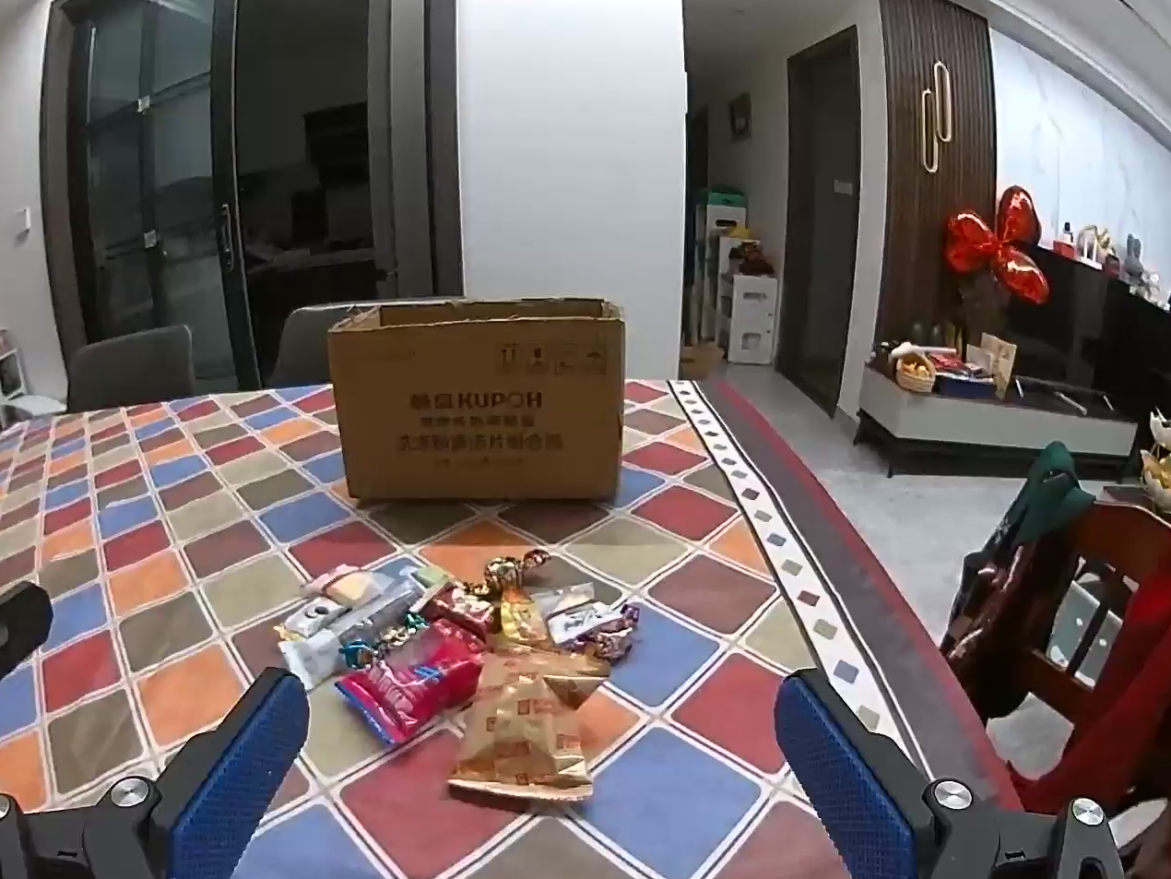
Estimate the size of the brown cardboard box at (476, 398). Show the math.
True size ≈ 22.6 cm
Opposite edges: (336, 399), (623, 398)
Size in the image = sqrt((623 - 336)^2 + (399 - 398)^2) = 287 px
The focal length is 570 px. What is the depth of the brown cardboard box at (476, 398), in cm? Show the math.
Distance from the camera = focal length * true size / size in the image = 570 * 22.6 / 287 = 44.9 cm
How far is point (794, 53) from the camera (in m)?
2.335
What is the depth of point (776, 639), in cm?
32.1
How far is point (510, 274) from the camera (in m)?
1.428
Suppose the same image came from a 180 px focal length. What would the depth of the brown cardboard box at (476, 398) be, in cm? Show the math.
Distance from the camera = focal length * true size / size in the image = 180 * 22.6 / 287 = 14.2 cm
